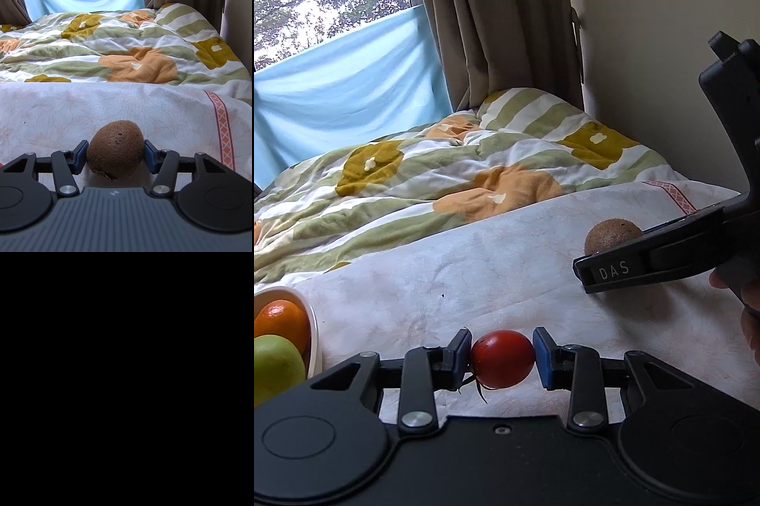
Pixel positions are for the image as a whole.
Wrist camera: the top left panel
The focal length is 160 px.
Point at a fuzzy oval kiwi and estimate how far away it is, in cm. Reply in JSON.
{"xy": [115, 149], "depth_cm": 11.2}
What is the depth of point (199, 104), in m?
0.183
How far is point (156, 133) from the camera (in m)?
0.175
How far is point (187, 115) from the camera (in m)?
0.182
